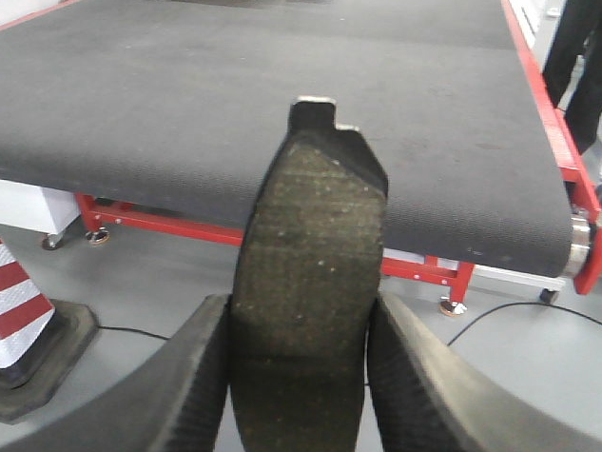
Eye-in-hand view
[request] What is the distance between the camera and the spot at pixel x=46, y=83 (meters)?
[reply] Roughly 0.896 m from the viewpoint.
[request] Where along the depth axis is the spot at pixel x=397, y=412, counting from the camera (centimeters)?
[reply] Close to 9.4 cm.
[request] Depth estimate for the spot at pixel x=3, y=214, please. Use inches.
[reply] 61.7 in from the camera.
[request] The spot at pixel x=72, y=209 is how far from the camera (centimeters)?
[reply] The depth is 165.0 cm.
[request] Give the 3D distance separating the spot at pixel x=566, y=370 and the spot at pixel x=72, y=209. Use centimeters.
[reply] That's roughly 163.0 cm.
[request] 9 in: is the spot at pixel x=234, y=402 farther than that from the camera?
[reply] no
